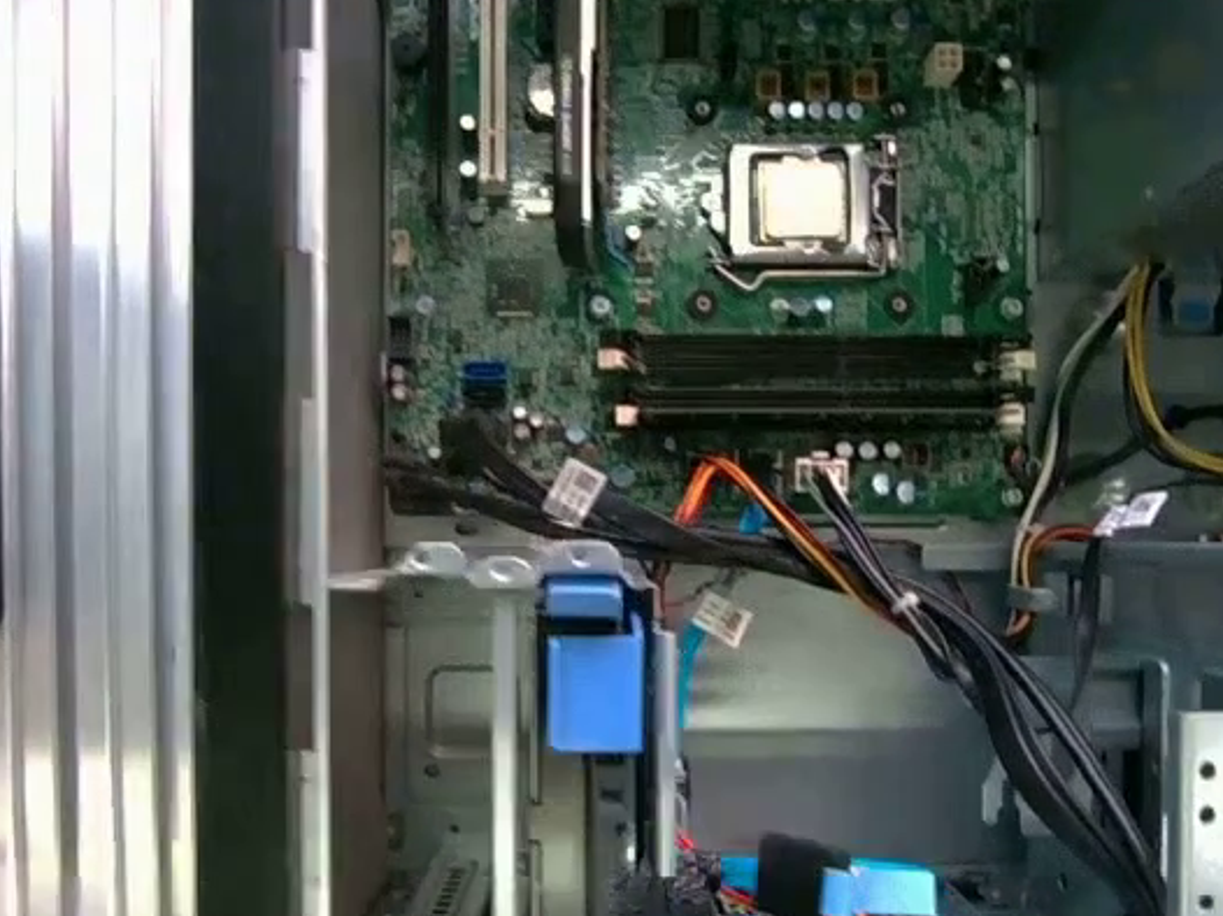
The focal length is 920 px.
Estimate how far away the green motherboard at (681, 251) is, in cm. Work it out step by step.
Actual size: about 24.3 cm
Endpoints: (391, 251), (1028, 251)
Size in the image = 1028 - 391 = 637 px
Distance = focal length * actual size / size in the image = 920 * 24.3 / 637 = 35.1 cm
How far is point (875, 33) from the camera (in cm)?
35.0
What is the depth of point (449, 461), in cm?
34.1
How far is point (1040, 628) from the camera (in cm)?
32.7
